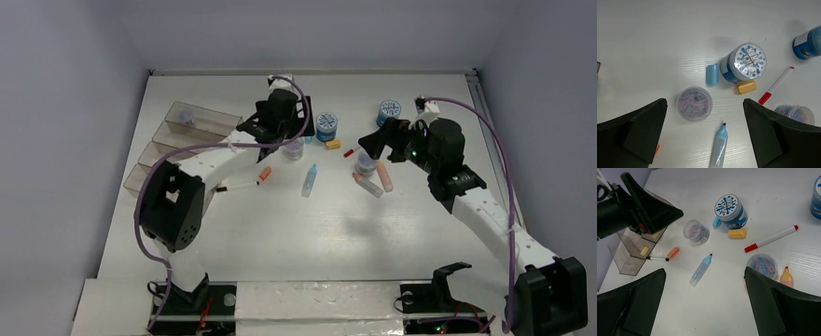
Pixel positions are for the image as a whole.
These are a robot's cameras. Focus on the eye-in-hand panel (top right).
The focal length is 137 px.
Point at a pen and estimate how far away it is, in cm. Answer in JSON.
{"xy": [776, 85], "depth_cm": 31.6}
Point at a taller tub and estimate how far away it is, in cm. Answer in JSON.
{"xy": [746, 63], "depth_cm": 22.9}
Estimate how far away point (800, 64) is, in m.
0.343
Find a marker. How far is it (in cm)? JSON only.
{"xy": [719, 145], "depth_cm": 26.7}
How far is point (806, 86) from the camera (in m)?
0.343
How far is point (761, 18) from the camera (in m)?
0.325
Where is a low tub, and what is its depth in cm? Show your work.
Position in the image: (694, 103)
Opposite edges: (676, 104), (712, 104)
Apparent size = 712 - 676 = 36 px
Physical size ~ 5.8 cm
Depth = focal length * physical size / apparent size = 137 * 5.8 / 36 = 22.1 cm
